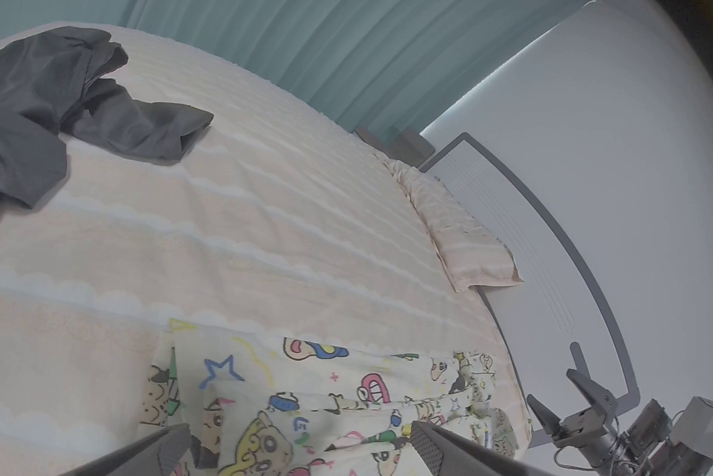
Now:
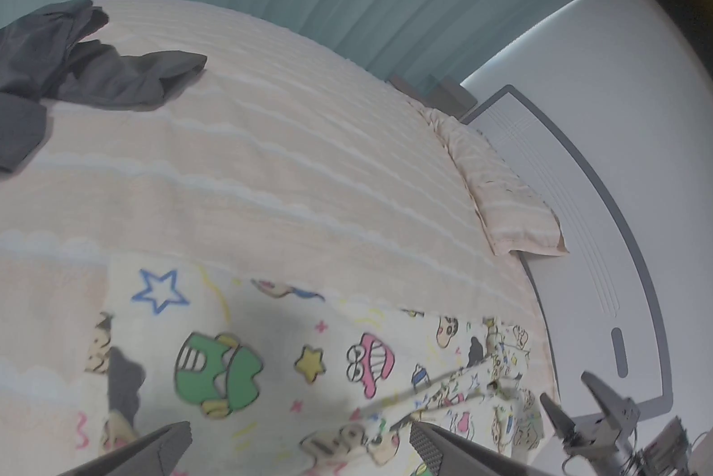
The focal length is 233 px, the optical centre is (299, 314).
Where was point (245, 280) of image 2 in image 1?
[270, 335]
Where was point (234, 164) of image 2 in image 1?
[248, 227]
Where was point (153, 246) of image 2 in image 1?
[192, 304]
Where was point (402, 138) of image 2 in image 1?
[372, 193]
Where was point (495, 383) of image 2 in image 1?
[471, 406]
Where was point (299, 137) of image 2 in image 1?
[294, 200]
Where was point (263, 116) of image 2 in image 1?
[263, 179]
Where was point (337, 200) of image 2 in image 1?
[330, 259]
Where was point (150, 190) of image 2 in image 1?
[180, 249]
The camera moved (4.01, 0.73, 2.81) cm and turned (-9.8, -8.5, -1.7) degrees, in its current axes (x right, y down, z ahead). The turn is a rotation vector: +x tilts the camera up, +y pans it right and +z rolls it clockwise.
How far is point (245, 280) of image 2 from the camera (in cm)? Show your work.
In image 1: (270, 335)
Lens distortion: small
Corrected for the turn = (270, 335) rotated by (9.8, 8.5, 1.7) degrees = (305, 295)
Shift in x = 305 - 245 = 60 px
Pixels from centre = 305 - 299 = 6 px
Depth = (focal length * move right - pixels from centre * move ahead) / shift = (233 * 4.01 - 6 * 2.81) / 60 = (934.33 - 16.86) / 60 = 917.47 / 60 = 15.3 cm
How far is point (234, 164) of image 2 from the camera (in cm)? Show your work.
In image 1: (248, 227)
Lens distortion: too large to triangulate
Depth by eye ~ 17.4 cm
